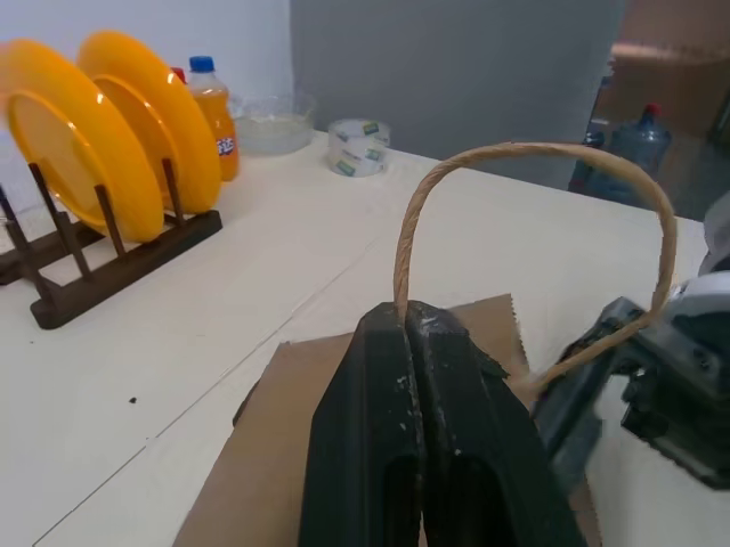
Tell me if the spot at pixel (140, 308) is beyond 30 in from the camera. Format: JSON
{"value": false}
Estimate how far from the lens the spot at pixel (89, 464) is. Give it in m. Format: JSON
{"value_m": 0.260}
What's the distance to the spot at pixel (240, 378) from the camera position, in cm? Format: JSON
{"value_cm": 31.6}
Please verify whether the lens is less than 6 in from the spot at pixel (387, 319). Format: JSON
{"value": true}
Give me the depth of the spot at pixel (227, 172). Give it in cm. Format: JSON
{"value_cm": 57.6}
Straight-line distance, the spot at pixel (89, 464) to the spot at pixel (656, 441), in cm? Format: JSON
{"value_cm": 29.4}
